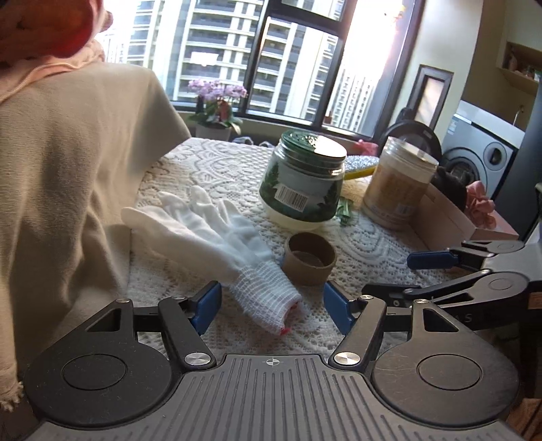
Of the white knit glove at pixel (217, 244) and the tan plastic jar at pixel (396, 187), the one nearer the lens is the white knit glove.
The actual distance between the green-lidded jar at pixel (305, 180) and the beige garment at pixel (68, 190) is close to 183 millimeters.
The vector from the tan plastic jar at pixel (396, 187) to the spot at (103, 320) has a length of 305 millimeters.
A string stretched from the spot at (310, 17) to the white knit glove at pixel (217, 244) would measure 2263 millimeters.
From where the picture was taken, the green-lidded jar at pixel (305, 180) is about 219 millimeters away.
Out of the spot at (442, 153) and the beige garment at pixel (68, 190), the one further from the camera is the spot at (442, 153).
